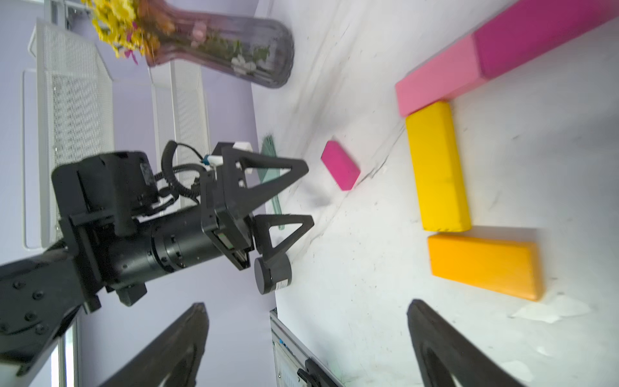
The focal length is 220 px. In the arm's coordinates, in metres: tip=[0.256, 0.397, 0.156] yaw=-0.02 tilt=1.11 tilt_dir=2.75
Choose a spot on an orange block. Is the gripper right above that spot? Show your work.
Orange block: pixel (486, 265)
Spot straight below the gripper: (463, 256)
Offset right in the image: about 0.013 m
Offset up in the image: about 0.000 m
Image right, in the arm's axes = (cos(yaw), sin(yaw)) = (cos(-0.02), sin(-0.02)) = (1.000, -0.020)
Image up, in the arm's axes = (-sin(yaw), cos(yaw)) = (0.020, 1.000)
Move = offset right * image right + offset up * image up = 0.013 * (1.000, -0.020) + 0.000 * (0.020, 1.000) = (0.013, 0.000) m
New position = tip + move = (0.256, 0.397) + (0.013, 0.000) = (0.269, 0.397) m
Distance to move = sqrt(0.013^2 + 0.000^2) = 0.013 m
Lined up (within 0.02 m)? 0.013 < 0.02, so yes
